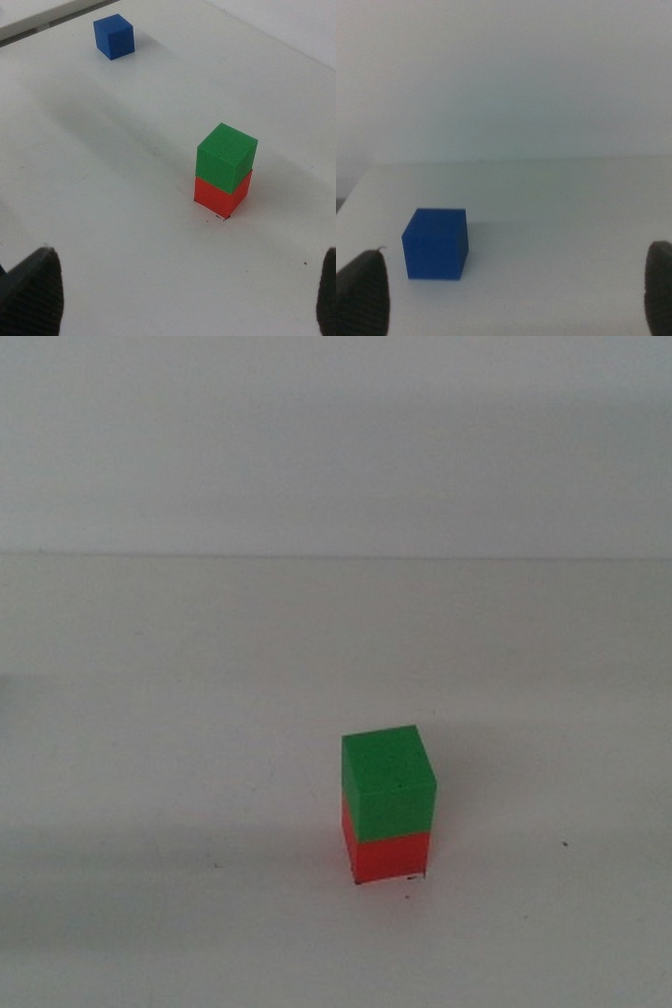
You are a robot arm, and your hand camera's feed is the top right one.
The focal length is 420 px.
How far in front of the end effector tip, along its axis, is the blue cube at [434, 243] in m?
approx. 0.235 m
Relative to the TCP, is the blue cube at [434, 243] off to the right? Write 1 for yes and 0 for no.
0
